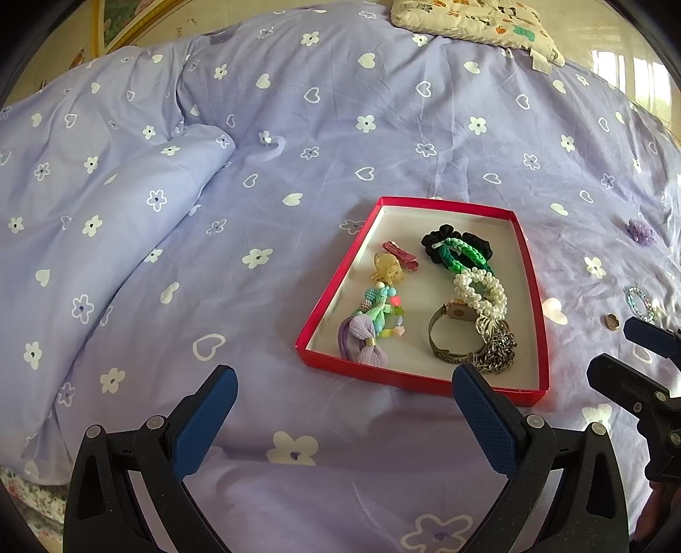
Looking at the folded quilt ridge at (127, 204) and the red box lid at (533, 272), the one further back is the folded quilt ridge.
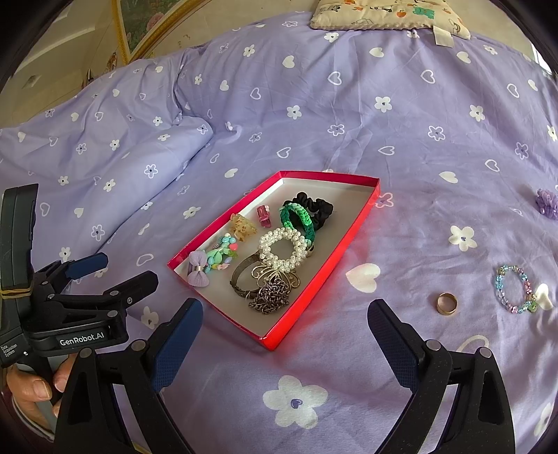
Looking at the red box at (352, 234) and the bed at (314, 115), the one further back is the bed.
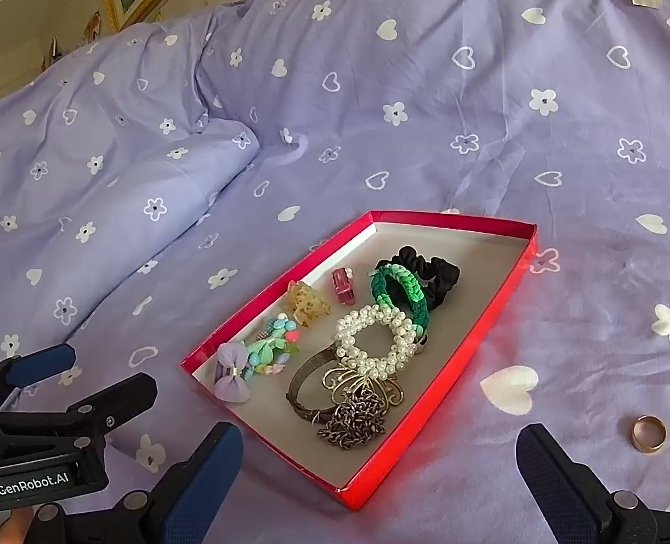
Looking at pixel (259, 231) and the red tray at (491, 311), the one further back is pixel (259, 231).
